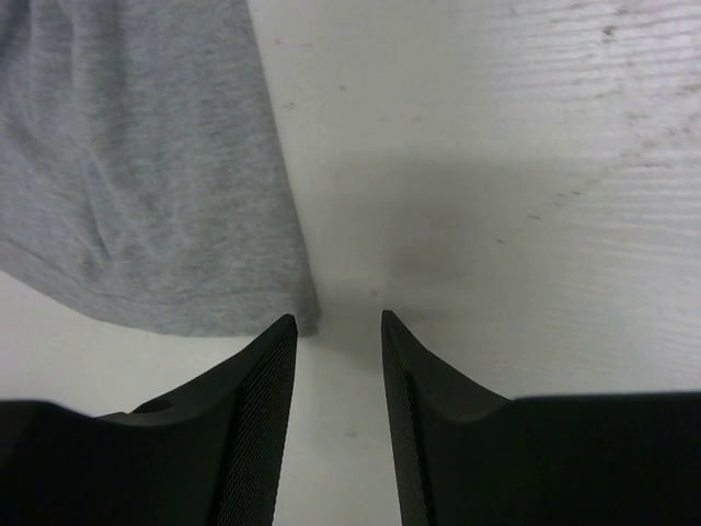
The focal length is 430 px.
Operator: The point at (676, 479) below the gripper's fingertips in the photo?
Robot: Yes.
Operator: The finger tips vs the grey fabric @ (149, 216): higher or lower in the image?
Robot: Lower.
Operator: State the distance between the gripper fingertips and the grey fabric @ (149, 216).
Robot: 9.9 centimetres.
